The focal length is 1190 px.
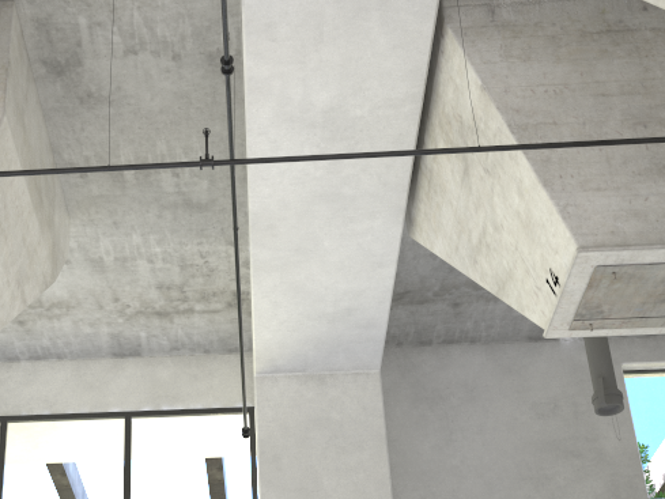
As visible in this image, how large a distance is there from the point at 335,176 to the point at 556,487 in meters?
5.18

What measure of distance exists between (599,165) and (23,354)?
8057 millimetres

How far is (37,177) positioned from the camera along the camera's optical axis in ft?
33.3

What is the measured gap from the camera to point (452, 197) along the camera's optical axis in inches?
398

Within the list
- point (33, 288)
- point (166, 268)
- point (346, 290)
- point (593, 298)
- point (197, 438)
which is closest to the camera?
point (593, 298)

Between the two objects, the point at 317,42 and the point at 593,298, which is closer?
the point at 593,298

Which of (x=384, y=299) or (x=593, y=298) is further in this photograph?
(x=384, y=299)

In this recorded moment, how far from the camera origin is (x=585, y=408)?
14189 mm

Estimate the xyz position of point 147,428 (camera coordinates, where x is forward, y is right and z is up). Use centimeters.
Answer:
(2871, -451, -437)

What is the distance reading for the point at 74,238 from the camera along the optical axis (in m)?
12.2

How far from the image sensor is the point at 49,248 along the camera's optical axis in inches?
417

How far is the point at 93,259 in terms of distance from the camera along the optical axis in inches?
495

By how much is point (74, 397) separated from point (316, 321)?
342 cm

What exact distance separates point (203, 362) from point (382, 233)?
13.0 feet

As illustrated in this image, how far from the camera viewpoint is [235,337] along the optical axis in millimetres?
14134

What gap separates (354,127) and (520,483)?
18.0ft

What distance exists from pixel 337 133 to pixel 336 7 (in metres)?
1.39

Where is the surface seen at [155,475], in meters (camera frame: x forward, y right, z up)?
(63.08, -9.49, -12.14)

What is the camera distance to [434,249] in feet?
35.7

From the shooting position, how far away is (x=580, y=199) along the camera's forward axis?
27.4 ft

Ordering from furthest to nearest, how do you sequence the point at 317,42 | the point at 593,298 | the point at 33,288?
the point at 33,288
the point at 317,42
the point at 593,298

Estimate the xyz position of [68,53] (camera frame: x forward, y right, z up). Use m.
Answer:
(10.09, -2.22, 1.64)
